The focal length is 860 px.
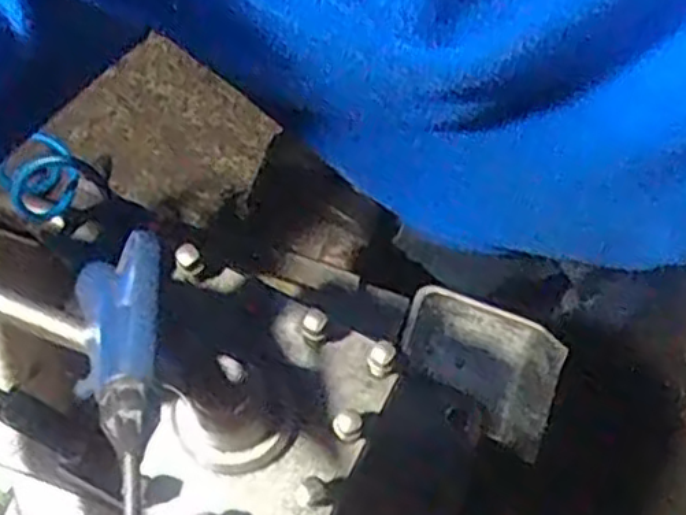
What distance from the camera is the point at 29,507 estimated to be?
23.73 inches

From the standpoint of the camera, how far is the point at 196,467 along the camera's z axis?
0.44 m

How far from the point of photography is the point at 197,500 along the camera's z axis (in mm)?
436

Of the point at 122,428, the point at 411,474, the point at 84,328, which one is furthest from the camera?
the point at 411,474

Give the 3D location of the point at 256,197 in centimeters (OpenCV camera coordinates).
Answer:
(-7.0, -4.8, 69.6)

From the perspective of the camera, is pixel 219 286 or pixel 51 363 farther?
pixel 51 363

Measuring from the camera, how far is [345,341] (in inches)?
18.43

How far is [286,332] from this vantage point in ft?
1.55

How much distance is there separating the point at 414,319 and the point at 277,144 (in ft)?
0.59

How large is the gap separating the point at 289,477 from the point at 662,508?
1221 mm

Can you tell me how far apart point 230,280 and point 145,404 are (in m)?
0.17

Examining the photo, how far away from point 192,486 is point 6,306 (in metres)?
0.13

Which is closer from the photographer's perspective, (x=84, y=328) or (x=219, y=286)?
(x=84, y=328)

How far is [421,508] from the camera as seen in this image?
0.66m

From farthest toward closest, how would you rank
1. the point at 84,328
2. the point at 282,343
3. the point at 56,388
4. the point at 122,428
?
the point at 56,388
the point at 282,343
the point at 84,328
the point at 122,428

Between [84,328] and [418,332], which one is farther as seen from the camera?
[418,332]

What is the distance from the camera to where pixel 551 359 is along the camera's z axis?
741 millimetres

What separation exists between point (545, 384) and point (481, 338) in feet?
0.26

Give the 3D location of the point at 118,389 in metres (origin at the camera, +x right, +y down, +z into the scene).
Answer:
(-0.084, 0.049, 0.319)

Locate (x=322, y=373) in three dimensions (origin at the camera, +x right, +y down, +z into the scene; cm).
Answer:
(-1.1, 6.2, 46.3)

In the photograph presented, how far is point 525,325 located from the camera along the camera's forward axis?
71.4cm

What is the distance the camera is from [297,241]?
698 millimetres

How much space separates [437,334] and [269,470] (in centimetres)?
28.3
